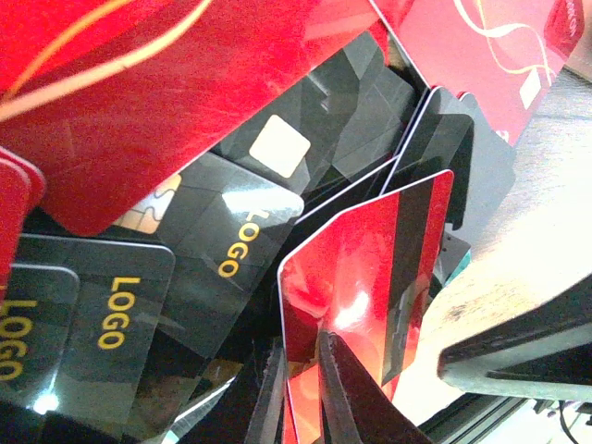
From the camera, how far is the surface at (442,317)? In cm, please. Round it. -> Roughly 16 centimeters
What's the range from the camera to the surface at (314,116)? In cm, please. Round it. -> Roughly 7 centimeters
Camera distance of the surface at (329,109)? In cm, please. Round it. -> Roughly 7 centimeters
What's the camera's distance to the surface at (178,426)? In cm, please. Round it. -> Roughly 8 centimeters
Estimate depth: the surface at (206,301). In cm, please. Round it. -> Roughly 7 centimeters
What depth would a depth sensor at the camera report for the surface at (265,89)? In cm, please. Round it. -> Roughly 6 centimeters
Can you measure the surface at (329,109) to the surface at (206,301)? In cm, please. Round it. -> Roughly 4 centimeters
